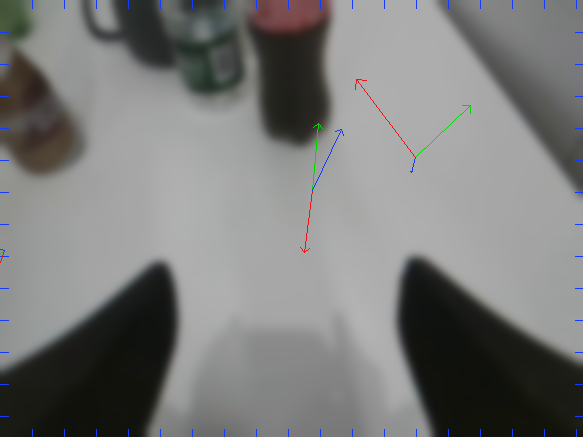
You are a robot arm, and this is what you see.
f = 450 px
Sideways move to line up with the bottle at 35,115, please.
17.7 cm to the left, roughly.
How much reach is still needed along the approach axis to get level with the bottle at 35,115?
22.3 cm.
